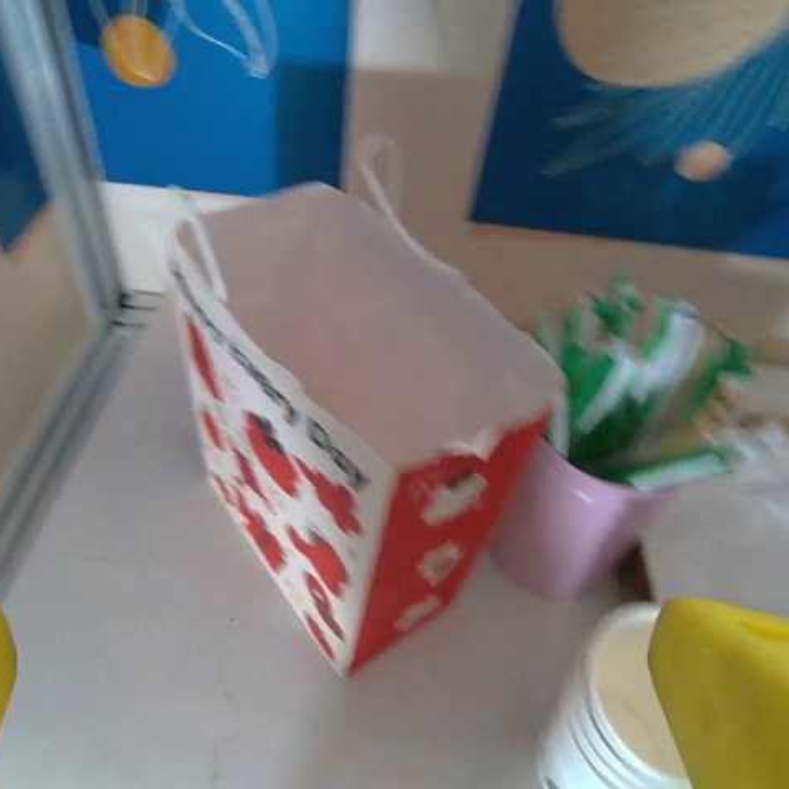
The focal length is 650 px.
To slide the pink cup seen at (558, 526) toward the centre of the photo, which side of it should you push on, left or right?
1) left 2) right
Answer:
2)
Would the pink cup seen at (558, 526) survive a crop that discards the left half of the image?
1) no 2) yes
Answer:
2)
